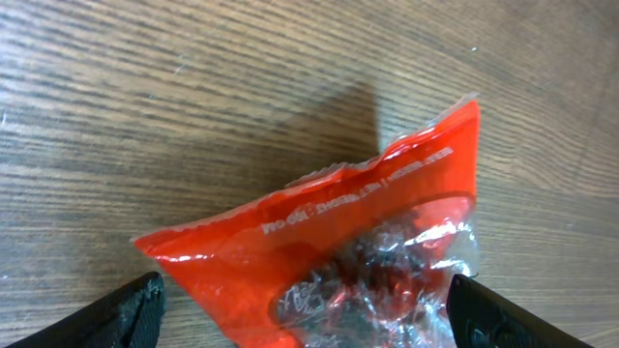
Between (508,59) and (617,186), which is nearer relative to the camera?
(508,59)

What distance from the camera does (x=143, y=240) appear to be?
0.096 m

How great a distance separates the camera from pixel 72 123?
8.5 centimetres

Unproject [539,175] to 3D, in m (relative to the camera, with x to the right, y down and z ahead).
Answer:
(0.141, 0.001, 0.188)

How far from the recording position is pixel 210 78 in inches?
3.87

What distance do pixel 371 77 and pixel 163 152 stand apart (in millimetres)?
81

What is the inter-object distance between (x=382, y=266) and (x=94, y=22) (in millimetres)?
105

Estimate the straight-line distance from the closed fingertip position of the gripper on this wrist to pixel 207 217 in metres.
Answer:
0.040

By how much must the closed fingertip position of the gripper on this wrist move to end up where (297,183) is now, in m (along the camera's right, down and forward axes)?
(-0.003, -0.031, 0.021)

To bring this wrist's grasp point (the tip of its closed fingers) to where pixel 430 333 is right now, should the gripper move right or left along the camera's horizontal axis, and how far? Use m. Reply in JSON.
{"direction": "right", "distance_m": 0.040}

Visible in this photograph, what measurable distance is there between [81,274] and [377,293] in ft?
0.290

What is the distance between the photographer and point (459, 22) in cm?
13.9

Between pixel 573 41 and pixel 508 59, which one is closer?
pixel 508 59

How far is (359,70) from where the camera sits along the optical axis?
121 millimetres

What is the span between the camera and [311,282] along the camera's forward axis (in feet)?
0.294

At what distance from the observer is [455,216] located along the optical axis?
0.098 m

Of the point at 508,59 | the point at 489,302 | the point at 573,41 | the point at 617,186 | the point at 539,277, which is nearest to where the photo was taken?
the point at 489,302

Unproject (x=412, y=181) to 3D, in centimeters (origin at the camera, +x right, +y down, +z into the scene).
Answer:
(3.3, 0.2, 9.6)

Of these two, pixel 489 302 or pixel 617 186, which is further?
pixel 617 186

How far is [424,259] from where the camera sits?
97 mm

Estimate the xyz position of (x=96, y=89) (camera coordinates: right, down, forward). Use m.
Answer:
(-0.058, -0.023, 0.086)

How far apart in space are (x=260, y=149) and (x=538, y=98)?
0.533 ft

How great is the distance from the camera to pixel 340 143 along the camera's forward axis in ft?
0.404

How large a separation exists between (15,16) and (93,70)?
0.061ft

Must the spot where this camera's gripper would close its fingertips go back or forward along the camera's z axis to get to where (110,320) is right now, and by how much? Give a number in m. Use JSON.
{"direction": "back", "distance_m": 0.025}

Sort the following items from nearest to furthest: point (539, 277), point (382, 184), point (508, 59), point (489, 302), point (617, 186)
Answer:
1. point (489, 302)
2. point (382, 184)
3. point (508, 59)
4. point (539, 277)
5. point (617, 186)
